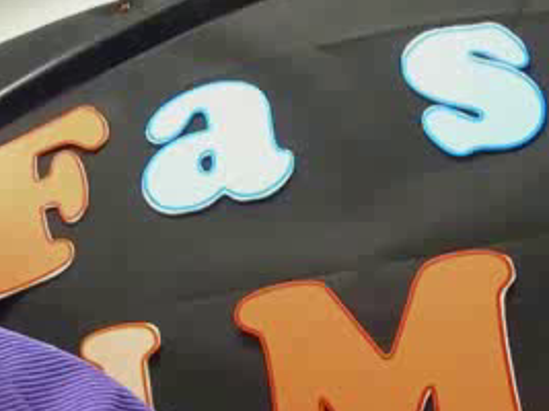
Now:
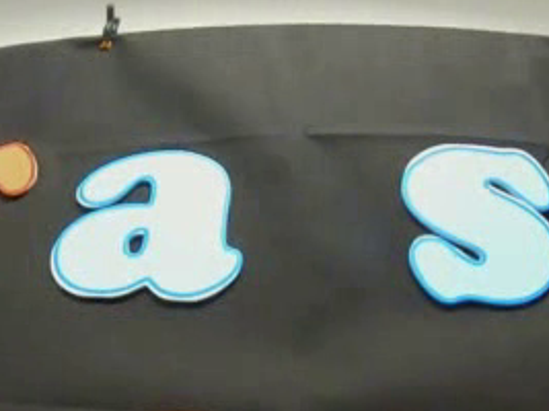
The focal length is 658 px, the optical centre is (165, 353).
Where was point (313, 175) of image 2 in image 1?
[331, 78]
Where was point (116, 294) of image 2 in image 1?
[202, 206]
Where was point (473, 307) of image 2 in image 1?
[484, 154]
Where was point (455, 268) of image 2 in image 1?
[462, 127]
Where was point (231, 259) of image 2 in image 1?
[285, 158]
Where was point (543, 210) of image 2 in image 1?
[522, 67]
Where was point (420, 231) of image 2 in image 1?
[426, 103]
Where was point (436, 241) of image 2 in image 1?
[442, 109]
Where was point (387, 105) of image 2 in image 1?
[374, 8]
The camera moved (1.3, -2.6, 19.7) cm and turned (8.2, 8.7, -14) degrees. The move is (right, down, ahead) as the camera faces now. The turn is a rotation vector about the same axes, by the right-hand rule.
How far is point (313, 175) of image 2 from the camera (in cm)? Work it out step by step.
Match in image 1: (331, 78)
Lens distortion: too large to triangulate
Estimated depth: about 76.4 cm
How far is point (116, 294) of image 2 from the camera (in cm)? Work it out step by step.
Match in image 1: (202, 206)
Lens distortion: too large to triangulate
Estimated depth: about 76.2 cm
